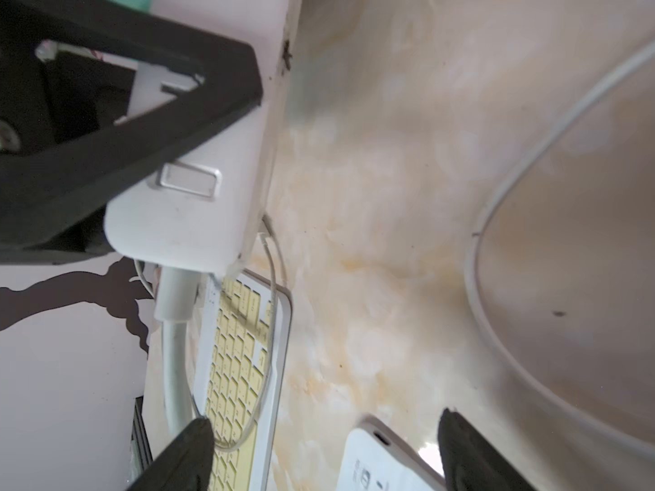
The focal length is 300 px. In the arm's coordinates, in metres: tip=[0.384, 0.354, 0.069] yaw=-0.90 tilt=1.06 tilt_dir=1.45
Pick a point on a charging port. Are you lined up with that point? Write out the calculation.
Charging port: at (381, 438)
Where the gripper would land if it went straight down: (421, 408)
Offset right in the image ≈ -0.022 m
Offset up in the image ≈ -0.017 m
Image right, in the arm's axes = (cos(yaw), sin(yaw)) = (cos(-0.90), sin(-0.90)) = (0.622, -0.783)
Image up, in the arm's axes = (-sin(yaw), cos(yaw)) = (0.783, 0.622)
Move = offset right × image right + offset up × image up = -0.022 × (0.622, -0.783) + (-0.017) × (0.783, 0.622) = (-0.027, 0.007) m
Goal = tip + move = (0.384, 0.354) + (-0.027, 0.007) = (0.357, 0.361) m
Length of the move = √((-0.027)² + 0.007²) = 0.028 m
Lined up (within 0.02 m)? 0.028 ≥ 0.02, so no
